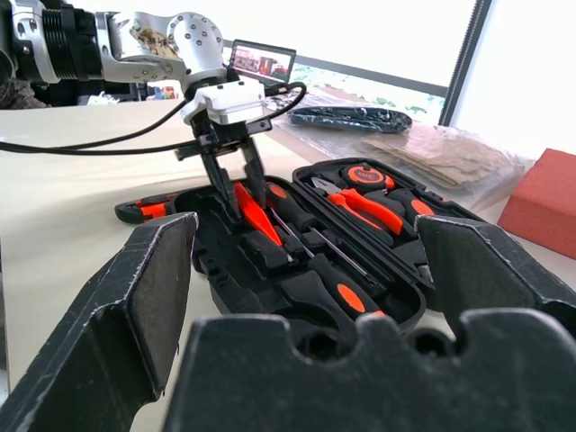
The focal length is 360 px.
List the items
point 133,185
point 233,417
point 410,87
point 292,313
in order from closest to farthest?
point 233,417, point 292,313, point 133,185, point 410,87

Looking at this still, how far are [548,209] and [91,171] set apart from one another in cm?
54.5

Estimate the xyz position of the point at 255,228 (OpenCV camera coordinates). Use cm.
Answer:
(-2.9, 1.3, 34.7)

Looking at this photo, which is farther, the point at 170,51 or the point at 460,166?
the point at 460,166

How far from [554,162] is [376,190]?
11.01 inches

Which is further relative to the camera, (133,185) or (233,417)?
(133,185)

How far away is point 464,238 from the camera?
0.08 meters

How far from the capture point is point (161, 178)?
0.45 meters

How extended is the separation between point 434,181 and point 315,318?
1.076 feet

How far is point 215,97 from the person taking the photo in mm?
285

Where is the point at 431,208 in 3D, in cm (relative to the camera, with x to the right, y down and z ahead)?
(16.3, -0.7, 39.4)

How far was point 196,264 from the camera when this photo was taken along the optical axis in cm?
30.6

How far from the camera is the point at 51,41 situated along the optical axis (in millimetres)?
286

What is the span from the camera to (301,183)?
1.362 feet

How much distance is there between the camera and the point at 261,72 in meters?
1.15

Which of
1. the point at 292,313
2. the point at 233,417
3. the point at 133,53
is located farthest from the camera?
the point at 133,53

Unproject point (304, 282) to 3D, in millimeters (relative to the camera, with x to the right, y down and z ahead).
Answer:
(16, 54, 283)

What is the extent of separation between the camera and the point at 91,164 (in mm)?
467

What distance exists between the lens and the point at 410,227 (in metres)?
0.35

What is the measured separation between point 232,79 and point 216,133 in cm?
6.2

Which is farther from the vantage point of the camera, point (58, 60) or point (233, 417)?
point (58, 60)

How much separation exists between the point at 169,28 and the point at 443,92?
861 mm

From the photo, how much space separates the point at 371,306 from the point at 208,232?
168mm
